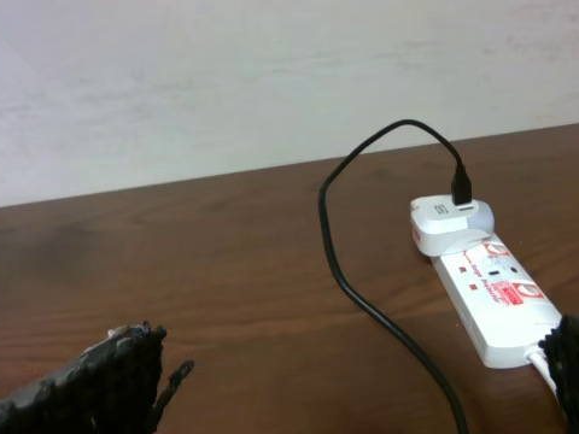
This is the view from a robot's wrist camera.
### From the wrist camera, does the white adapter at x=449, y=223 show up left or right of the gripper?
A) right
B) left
A) right

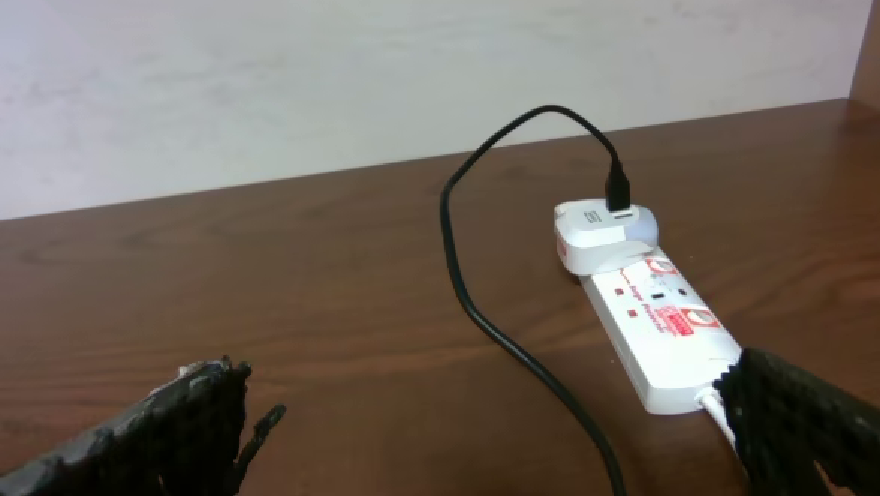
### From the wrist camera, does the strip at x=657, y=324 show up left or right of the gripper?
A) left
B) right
B) right

